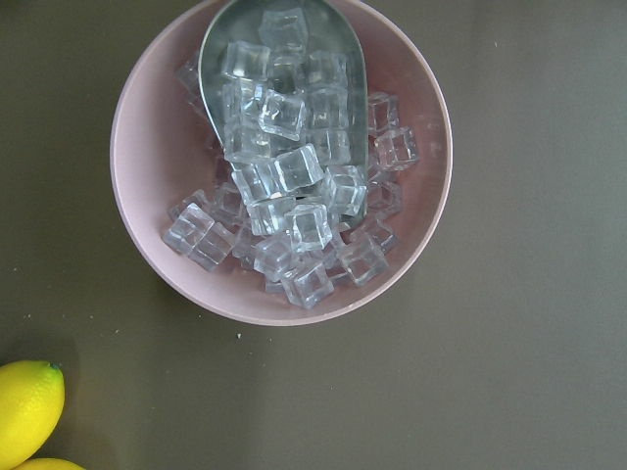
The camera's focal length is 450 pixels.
Compute the depth of pixel (x=546, y=408) in camera coordinates. (Unit: inches) Answer: 13.9 in
How much more remote from the camera is pixel (x=572, y=150) than the pink bowl seen at (x=138, y=147)? (Unit: inches) Answer: 2.6 in
Roughly how far is the pink bowl seen at (x=138, y=147) from pixel (x=546, y=408) in the actual scene? (Unit: inches) Answer: 14.0 in
Give the 3D distance separating pixel (x=300, y=111) and pixel (x=54, y=313). (Unit: inches) Answer: 10.4 in
Judging from the image, how far is pixel (x=188, y=215) from pixel (x=182, y=225)? (Unit: inches) Answer: 0.3 in
